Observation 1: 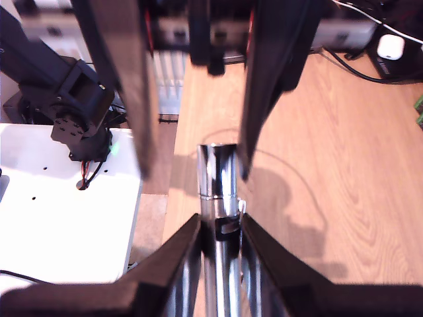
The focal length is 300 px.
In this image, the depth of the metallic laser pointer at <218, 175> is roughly 0.116 meters.
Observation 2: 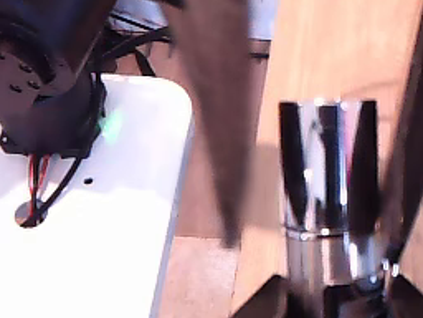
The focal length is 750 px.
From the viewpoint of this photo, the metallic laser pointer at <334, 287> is 0.116 meters away.
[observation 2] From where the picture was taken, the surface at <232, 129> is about 0.118 meters away.
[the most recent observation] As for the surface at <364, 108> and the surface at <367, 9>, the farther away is the surface at <367, 9>.
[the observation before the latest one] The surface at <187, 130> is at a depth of 0.516 meters.
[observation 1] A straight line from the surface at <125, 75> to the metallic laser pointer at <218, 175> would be 0.052 meters long.
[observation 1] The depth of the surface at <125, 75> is 0.114 meters.
